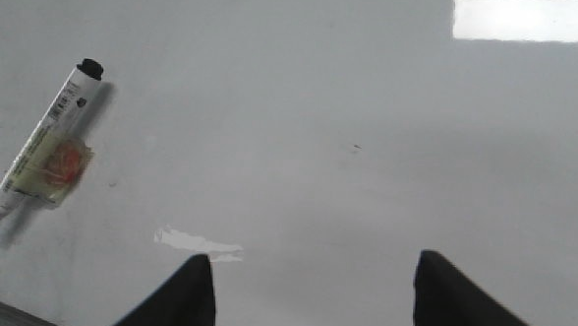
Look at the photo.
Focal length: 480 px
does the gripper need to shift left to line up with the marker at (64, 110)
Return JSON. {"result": true}
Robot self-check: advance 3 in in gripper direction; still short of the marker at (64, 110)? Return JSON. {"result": true}
